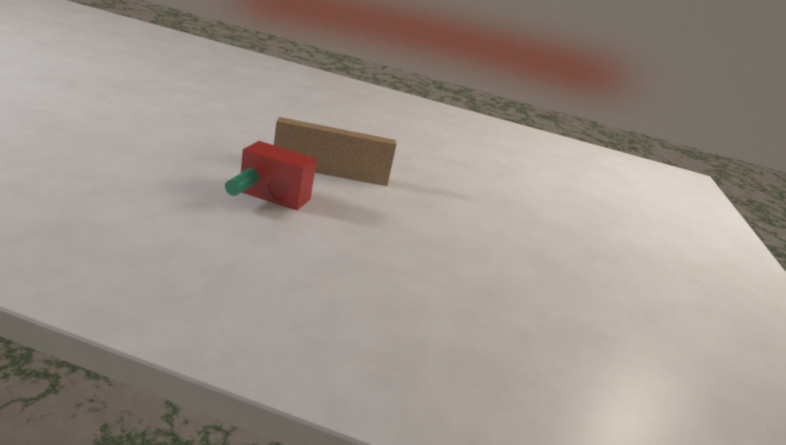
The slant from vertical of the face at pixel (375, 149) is 0°.
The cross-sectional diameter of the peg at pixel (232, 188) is 1.9 centimetres.
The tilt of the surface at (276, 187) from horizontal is 90°.
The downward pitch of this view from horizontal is 26°.
